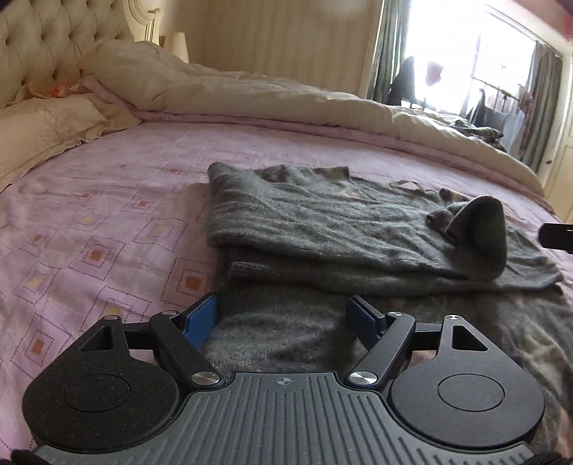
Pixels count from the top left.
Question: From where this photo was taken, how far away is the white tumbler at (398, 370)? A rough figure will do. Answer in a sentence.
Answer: No white tumbler in view, so I can't say.

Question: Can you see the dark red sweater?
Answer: no

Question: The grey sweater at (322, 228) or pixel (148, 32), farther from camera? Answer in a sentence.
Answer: Between the grey sweater at (322, 228) and pixel (148, 32), the greater distance from the camera belongs to pixel (148, 32).

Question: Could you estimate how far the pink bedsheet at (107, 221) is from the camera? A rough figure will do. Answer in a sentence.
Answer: The camera sees the pink bedsheet at (107, 221) at a depth of 20 centimetres.

